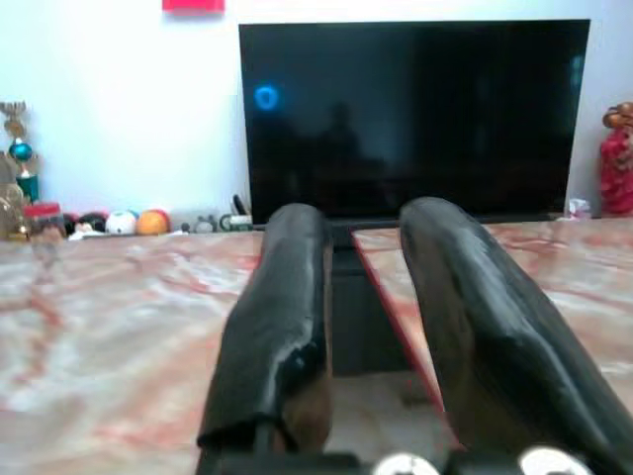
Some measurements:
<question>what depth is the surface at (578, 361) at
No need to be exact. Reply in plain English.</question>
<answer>The range from the camera to the surface at (578, 361) is 6 cm.</answer>
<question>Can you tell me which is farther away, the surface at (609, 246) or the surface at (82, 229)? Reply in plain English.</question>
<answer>When the surface at (609, 246) and the surface at (82, 229) are compared by camera distance, the farther is the surface at (82, 229).</answer>
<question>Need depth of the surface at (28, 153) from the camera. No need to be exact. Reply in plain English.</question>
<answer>The surface at (28, 153) sits 133 cm from the camera.</answer>
